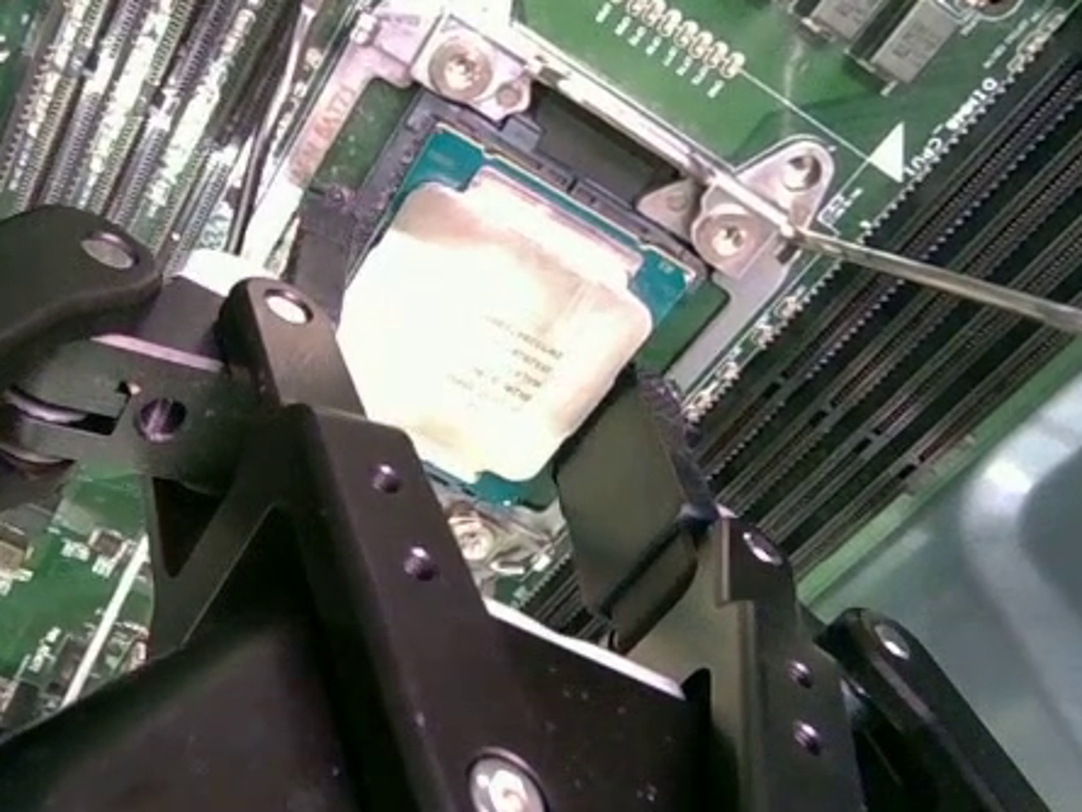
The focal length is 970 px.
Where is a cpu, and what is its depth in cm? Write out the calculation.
Location: (514, 348)
Edges: (367, 255), (607, 388)
Span in pixels = √((607 − 367)² + (388 − 255)²) = 274 px
Real span ≈ 4.3 cm
Distance = focal length × real span / span in pixels = 970 × 4.3 / 274 = 15.2 cm
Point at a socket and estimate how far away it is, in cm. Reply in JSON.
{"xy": [599, 137], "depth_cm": 14.1}
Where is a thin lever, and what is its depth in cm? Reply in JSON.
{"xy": [988, 292], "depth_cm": 10.8}
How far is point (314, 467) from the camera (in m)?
0.083
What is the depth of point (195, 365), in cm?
10.4
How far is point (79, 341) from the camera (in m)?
0.098
